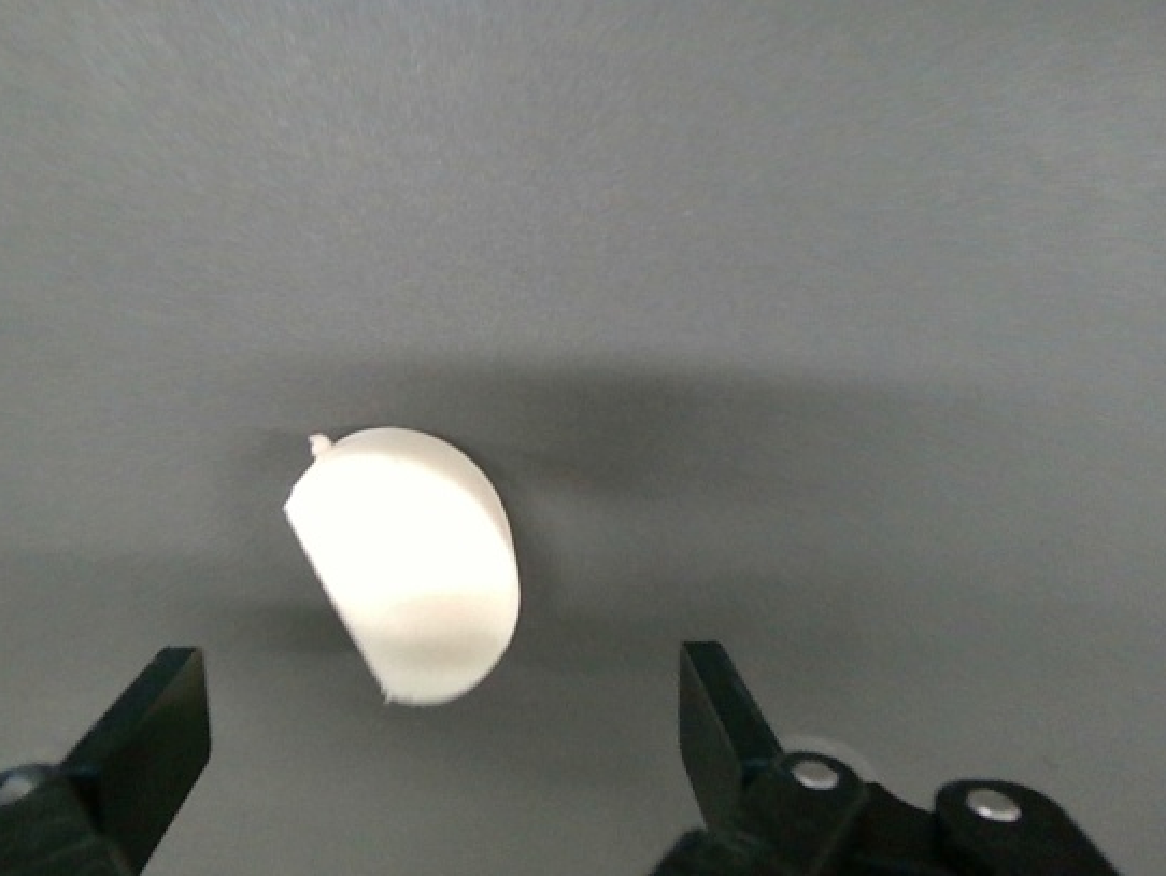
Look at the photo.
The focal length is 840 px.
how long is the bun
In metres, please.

around 0.067 meters

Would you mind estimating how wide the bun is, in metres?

around 0.046 meters

